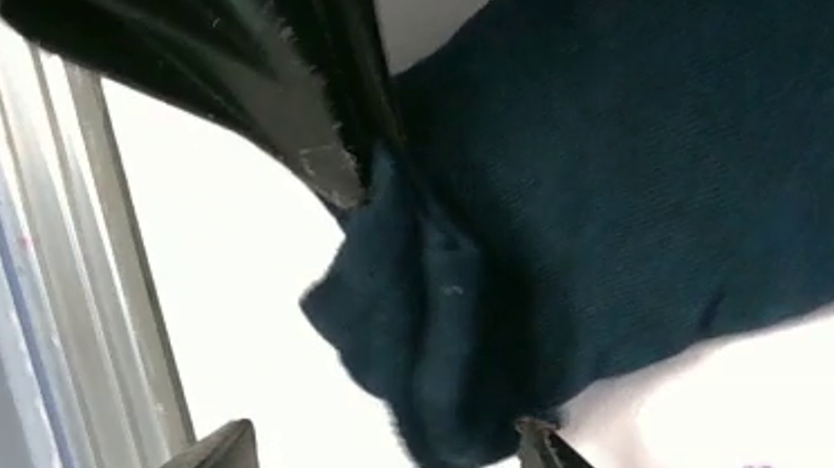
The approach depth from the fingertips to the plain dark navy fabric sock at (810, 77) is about 5 cm.
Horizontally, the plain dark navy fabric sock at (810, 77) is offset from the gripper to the right.
